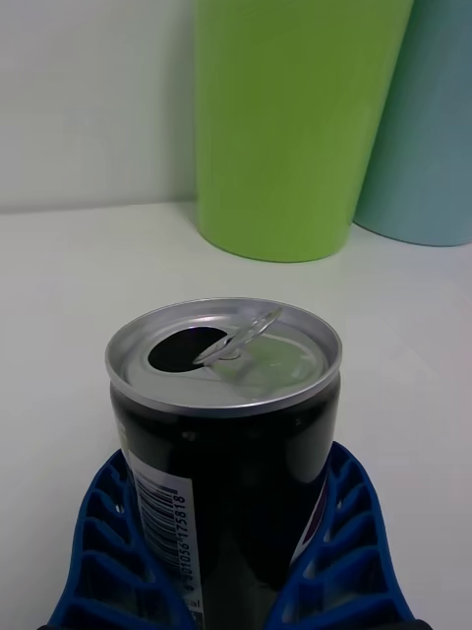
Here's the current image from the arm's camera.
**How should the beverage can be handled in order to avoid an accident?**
It should be kept upright and gripped gently, as it is open and any remaining liquid could spill.

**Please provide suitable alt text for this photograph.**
A blue-fingered gripper is positioned around an opened dark drink can, with two coloured containers in the background.

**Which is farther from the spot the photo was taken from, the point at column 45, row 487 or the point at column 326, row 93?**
The point at column 326, row 93.

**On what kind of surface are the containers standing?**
They are standing on a plain white surface.

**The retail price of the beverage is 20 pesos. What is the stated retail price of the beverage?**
20 pesos

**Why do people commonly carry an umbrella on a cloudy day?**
People commonly carry an umbrella so that they may stay dry if it rains.

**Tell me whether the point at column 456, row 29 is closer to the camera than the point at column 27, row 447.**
No.

